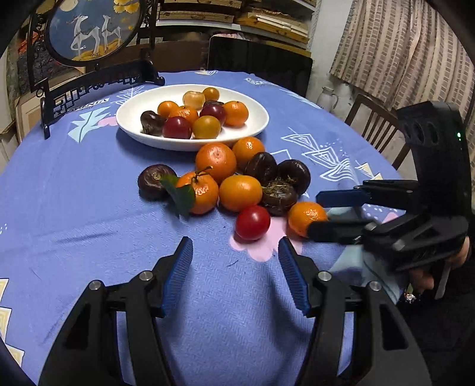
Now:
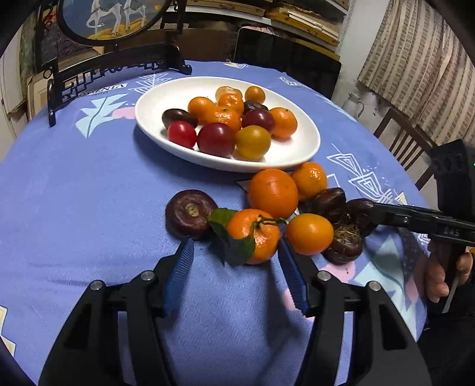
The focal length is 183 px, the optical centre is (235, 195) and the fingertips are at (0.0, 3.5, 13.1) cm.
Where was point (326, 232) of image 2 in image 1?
[255, 188]
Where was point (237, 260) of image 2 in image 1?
[182, 206]
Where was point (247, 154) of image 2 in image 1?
[201, 137]
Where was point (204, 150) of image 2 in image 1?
[168, 138]
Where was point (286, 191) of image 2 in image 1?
[222, 157]
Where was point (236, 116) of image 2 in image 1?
[193, 111]
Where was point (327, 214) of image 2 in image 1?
[259, 175]
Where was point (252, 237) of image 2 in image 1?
[191, 187]
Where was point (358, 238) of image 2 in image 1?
[290, 188]
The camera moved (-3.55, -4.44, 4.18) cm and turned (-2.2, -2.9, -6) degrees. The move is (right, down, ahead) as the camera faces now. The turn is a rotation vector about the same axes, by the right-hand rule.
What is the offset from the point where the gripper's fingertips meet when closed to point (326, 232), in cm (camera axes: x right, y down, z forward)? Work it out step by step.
Same point in image 1: (255, 188)
Lens distortion: too large to triangulate
Estimated depth ≈ 12.3 cm
Right of the camera ≈ 6.8 cm
Down from the camera ≈ 2.8 cm
Offset = (right, down, depth) − fingertips = (6.8, 2.8, 12.3) − (0.0, 3.5, 13.1) = (6.8, -0.7, -0.8) cm
If I closed now, would that point be between the fingertips? no
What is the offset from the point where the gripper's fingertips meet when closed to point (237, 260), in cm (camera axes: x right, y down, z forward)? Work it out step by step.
Same point in image 1: (182, 206)
Lens distortion: small
With the camera's turn undone = (182, 206) rotated by (2.2, 2.9, 6) degrees = (191, 194)
Shift in y = 194 − 260 = -66 px
Pixels from centre = 194 − 195 = -1 px
Depth = (focal length × move down − pixels from centre × move ahead) / shift = (183 × (-4.44) − (-1) × 4.18) / (-66) = (-812.52 − (-4.18)) / (-66) = -808.34 / (-66) = 12.2 cm
Right of the camera = (x − centre x) × depth / focal length = (237 − 235) × 12.2 / 183 = 0.1 cm
Down from the camera = (y − centre y) × depth / focal length = (260 − 195) × 12.2 / 183 = 4.3 cm
Offset = (right, down, depth) − fingertips = (0.1, 4.3, 12.2) − (0.0, 3.5, 13.1) = (0.1, 0.8, -0.9) cm
If I closed now, would that point be between the fingertips? yes
